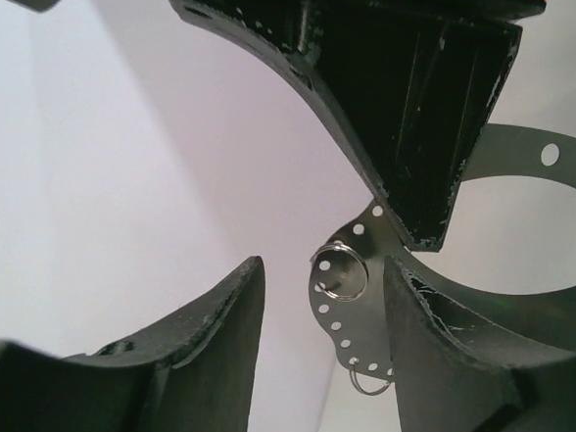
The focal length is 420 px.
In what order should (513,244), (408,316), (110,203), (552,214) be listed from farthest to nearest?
(110,203) → (513,244) → (552,214) → (408,316)

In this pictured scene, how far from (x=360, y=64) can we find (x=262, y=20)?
0.031 meters

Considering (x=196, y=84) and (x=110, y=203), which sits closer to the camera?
(x=110, y=203)

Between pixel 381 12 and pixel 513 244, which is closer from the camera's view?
pixel 381 12

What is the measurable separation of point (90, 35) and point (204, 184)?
337 millimetres

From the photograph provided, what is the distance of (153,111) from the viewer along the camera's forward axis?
0.810m

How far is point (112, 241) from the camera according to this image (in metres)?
0.730

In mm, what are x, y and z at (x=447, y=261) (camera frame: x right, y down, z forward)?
(248, 70, 633)

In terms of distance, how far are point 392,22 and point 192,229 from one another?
0.704 m

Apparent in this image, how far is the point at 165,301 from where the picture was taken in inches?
29.08

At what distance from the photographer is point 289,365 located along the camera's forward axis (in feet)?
2.605

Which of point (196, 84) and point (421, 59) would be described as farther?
point (196, 84)

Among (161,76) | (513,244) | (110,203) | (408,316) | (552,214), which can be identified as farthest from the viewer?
(161,76)

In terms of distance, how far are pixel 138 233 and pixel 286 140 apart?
1.169 ft

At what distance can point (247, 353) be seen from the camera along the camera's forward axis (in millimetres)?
121

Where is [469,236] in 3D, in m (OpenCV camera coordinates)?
(0.273, 0.031, 0.607)

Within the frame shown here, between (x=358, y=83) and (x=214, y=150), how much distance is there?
73.9cm

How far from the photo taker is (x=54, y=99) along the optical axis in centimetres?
74.8

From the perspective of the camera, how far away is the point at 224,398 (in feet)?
0.307

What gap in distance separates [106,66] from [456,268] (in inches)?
27.74

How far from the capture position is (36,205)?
2.299ft

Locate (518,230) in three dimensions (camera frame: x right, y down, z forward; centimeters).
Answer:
(30.3, 1.9, 52.4)

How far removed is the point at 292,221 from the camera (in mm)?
870
